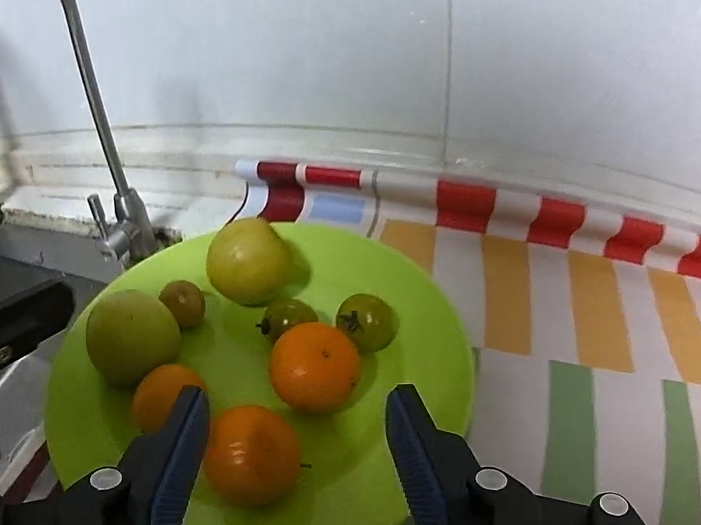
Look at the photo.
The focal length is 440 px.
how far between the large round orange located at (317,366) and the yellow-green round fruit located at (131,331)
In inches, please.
3.5 in
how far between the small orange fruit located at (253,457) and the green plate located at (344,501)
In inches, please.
1.7 in
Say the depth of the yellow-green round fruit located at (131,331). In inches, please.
7.8 in
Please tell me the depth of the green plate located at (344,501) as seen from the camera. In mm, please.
156 mm
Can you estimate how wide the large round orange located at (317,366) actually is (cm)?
4.0 cm
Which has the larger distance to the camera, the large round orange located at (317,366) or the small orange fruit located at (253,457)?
the large round orange
